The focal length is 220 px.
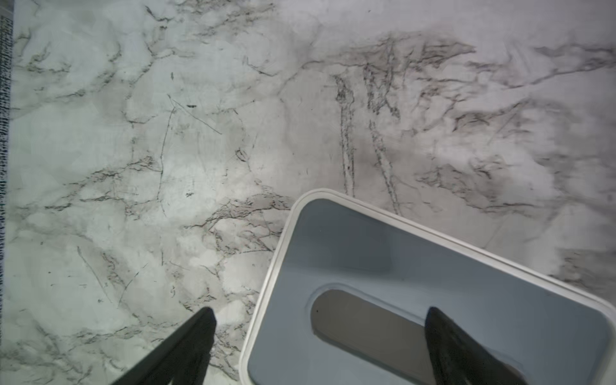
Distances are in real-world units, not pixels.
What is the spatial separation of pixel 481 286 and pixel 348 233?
72mm

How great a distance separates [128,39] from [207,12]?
0.08 m

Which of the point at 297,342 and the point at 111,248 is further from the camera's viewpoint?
the point at 111,248

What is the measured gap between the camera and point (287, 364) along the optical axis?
122 millimetres

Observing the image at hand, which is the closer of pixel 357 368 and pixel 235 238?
pixel 357 368

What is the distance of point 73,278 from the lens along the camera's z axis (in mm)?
205

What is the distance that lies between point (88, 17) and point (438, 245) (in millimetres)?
337

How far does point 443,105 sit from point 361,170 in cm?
7.8

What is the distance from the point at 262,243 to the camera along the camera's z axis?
7.23 inches

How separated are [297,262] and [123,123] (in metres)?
0.21

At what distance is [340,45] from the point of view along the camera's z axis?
0.573 ft

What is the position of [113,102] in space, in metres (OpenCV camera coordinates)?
(-0.185, -0.081, 0.197)

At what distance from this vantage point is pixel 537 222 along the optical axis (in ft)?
0.52

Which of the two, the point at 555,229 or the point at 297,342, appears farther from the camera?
the point at 555,229

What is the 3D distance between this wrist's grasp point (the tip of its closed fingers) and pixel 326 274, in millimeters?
28

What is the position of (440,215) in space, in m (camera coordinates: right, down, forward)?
(0.098, 0.014, 0.167)

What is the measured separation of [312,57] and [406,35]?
2.98 inches

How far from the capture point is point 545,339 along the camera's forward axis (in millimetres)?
109

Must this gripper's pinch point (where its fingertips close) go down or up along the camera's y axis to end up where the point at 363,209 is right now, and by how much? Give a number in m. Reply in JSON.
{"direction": "up", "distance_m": 0.044}

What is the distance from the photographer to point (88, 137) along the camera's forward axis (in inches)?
7.92

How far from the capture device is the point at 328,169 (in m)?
0.18

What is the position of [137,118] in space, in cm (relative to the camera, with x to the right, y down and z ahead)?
(-16.1, -6.7, 19.5)

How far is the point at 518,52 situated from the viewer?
0.524ft

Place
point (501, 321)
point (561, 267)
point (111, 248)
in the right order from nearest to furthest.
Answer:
point (501, 321) → point (561, 267) → point (111, 248)

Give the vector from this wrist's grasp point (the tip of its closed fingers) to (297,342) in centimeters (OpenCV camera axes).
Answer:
(-1.0, 2.7, 2.6)

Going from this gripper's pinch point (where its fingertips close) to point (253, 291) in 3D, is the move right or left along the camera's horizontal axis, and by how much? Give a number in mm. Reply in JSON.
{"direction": "left", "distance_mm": 53}

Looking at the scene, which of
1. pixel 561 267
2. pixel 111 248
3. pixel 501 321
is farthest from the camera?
pixel 111 248
